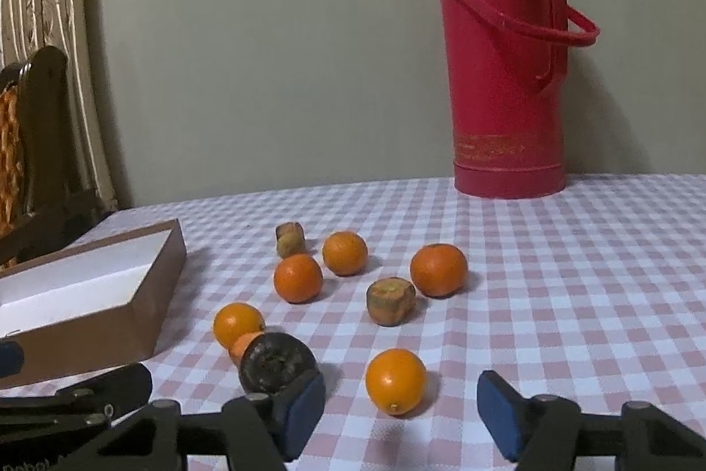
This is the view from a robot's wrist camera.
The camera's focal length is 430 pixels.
If the tall red thermos flask is towed to the left on screen, is it being pulled toward the dark wrinkled fruit at pixel x=274, y=358? Yes
A cursor meant for the tall red thermos flask was placed on the dark wrinkled fruit at pixel x=274, y=358 by mistake. Which direction, as seen in this photo, corrects it: left or right? Right
For the longest reach from an image edge to the box at pixel x=84, y=296, should the arm enter from the left or right edge? Right
